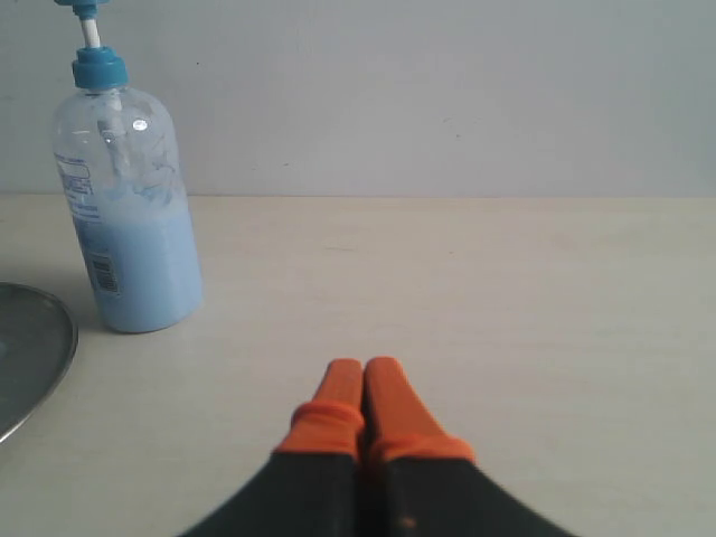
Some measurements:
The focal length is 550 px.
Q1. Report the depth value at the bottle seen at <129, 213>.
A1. The bottle seen at <129, 213> sits about 40.3 centimeters away.

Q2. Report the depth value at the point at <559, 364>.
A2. The point at <559, 364> sits about 41.8 centimeters away.

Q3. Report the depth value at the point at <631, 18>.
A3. The point at <631, 18> sits about 57.9 centimeters away.

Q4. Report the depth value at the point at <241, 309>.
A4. The point at <241, 309> sits about 48.2 centimeters away.

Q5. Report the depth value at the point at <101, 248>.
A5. The point at <101, 248> sits about 41.4 centimeters away.

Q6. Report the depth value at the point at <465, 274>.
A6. The point at <465, 274> sits about 53.0 centimeters away.

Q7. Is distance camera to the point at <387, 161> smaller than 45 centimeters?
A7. No

